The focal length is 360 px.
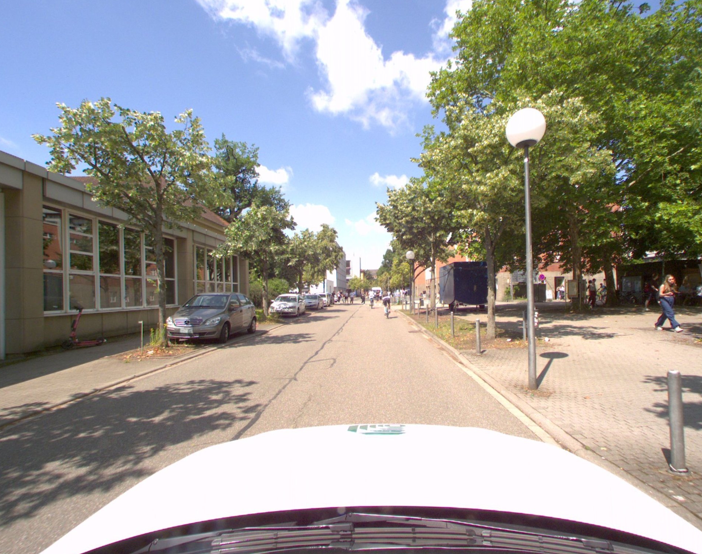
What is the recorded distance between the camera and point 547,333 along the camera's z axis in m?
9.92

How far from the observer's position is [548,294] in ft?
118

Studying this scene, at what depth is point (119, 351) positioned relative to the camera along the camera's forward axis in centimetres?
993

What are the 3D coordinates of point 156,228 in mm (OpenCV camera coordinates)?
(-5144, -1266, 9855)

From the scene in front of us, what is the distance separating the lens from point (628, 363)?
5876 mm

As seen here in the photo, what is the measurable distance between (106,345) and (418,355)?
31.1 ft

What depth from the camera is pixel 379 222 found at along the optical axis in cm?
1863

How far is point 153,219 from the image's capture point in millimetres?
9850

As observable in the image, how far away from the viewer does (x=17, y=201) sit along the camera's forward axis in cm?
932

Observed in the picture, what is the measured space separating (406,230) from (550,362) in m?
11.8

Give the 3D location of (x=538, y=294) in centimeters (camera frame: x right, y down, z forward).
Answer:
(1866, 175, 3415)

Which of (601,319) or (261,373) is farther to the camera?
(601,319)

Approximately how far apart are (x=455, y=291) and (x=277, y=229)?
10.7 metres

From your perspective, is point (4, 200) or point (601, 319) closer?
point (4, 200)

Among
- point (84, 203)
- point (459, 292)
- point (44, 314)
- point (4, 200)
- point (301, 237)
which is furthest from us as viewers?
point (301, 237)

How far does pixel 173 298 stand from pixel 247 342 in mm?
7394

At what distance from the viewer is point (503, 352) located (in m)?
7.63

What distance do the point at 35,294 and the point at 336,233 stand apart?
34.7 metres

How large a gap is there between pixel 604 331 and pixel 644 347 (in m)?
2.85

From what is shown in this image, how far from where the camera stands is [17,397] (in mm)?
5828

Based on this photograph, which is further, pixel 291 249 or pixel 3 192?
pixel 291 249

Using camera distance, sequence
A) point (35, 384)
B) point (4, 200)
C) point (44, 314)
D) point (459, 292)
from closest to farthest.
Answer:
1. point (35, 384)
2. point (4, 200)
3. point (44, 314)
4. point (459, 292)

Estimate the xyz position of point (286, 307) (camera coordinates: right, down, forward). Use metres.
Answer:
(-3.89, 1.83, 22.04)
